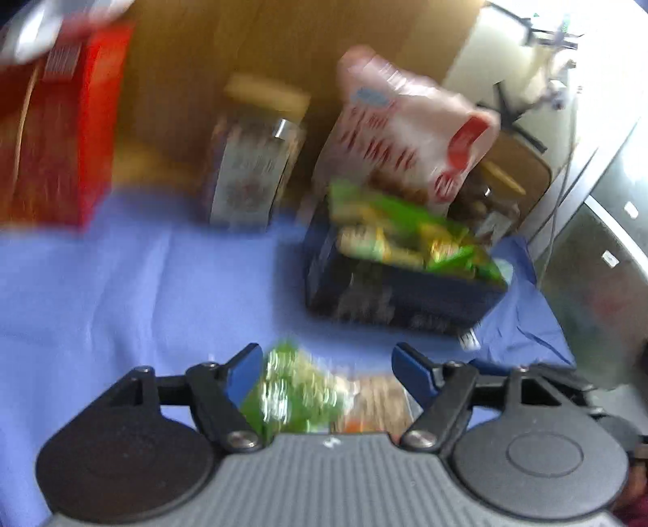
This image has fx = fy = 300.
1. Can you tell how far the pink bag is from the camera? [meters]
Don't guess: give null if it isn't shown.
0.311 metres
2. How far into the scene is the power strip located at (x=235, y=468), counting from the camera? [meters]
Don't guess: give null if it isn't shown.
null
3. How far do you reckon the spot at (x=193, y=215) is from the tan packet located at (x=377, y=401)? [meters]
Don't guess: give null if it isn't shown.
0.266 metres
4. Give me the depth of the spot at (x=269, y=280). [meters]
0.287 metres
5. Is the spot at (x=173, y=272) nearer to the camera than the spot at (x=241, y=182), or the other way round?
The spot at (x=173, y=272)
